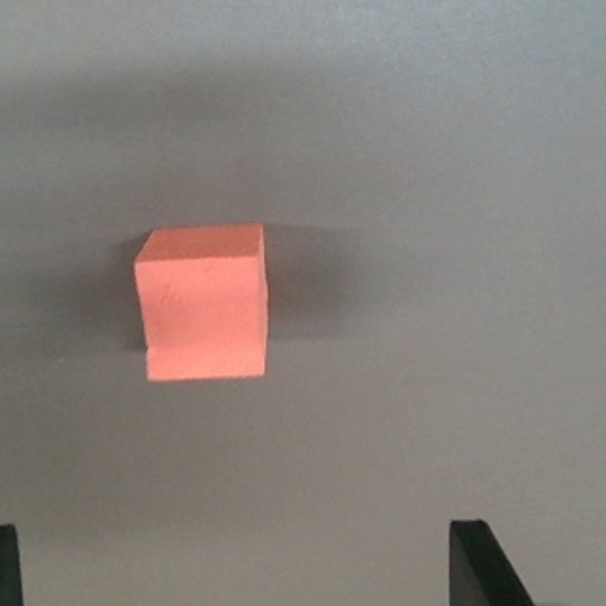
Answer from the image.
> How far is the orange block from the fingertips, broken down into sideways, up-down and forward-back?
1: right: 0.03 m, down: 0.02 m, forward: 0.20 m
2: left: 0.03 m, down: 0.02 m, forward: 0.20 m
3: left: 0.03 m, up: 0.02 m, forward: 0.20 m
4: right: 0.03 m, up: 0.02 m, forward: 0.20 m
3
